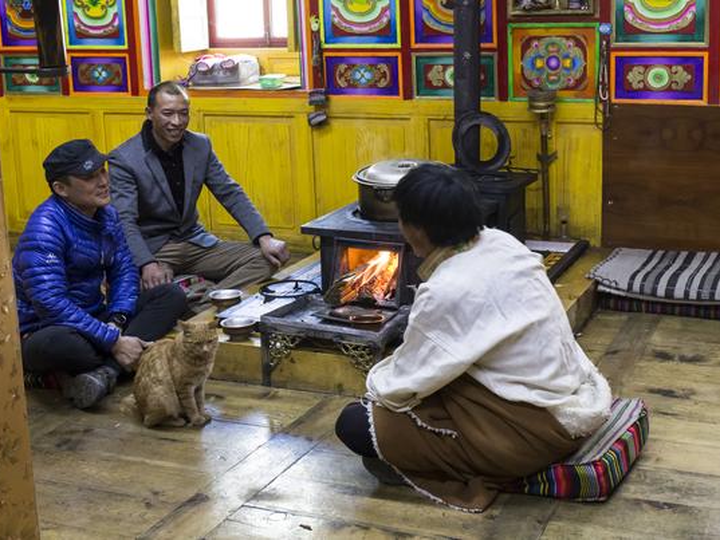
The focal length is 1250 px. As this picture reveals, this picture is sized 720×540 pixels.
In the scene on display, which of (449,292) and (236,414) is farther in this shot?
(236,414)

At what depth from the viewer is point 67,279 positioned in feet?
15.6

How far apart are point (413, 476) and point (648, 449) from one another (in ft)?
2.74

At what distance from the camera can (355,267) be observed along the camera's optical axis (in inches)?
205

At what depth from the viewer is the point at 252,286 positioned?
18.2ft

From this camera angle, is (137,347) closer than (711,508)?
No

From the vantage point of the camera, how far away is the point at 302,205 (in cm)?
672

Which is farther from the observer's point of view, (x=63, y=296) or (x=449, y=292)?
(x=63, y=296)

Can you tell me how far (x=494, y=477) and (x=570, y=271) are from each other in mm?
2180

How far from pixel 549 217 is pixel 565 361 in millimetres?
2656

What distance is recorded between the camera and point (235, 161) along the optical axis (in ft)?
22.4

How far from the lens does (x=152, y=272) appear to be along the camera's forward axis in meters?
5.35

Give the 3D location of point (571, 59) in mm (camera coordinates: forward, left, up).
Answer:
(5917, -1002, 996)

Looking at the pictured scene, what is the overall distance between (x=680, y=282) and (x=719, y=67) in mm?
1009

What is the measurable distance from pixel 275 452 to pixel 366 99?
266cm

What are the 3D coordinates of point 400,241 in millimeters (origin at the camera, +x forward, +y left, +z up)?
(5040, -162, 114)

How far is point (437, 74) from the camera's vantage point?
6.19m

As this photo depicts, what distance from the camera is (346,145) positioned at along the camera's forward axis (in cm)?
651

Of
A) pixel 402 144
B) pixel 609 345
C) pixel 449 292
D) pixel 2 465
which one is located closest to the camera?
pixel 2 465

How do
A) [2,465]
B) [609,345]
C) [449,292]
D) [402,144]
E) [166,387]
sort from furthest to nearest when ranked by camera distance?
1. [402,144]
2. [609,345]
3. [166,387]
4. [449,292]
5. [2,465]

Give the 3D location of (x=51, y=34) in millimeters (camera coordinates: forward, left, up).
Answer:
(2558, 636, 487)

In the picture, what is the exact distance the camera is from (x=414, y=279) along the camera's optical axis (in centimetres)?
505

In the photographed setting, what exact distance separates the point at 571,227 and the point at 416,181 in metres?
2.83
